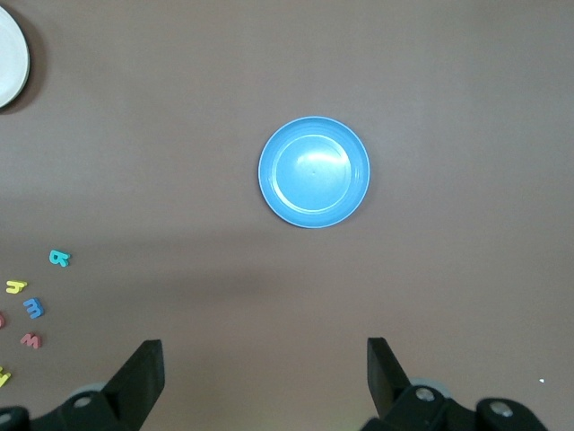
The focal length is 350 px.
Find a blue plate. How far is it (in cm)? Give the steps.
Location: (314, 162)
Edge pixels: (258, 172), (369, 172)
Size in the image = 369 - 258 = 111 px
Real size ≈ 19.6 cm
Distance = focal length * real size / size in the image = 350 * 19.6 / 111 = 61.8 cm
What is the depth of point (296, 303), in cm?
66.6
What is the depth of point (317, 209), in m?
0.638
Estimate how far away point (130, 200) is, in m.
0.651
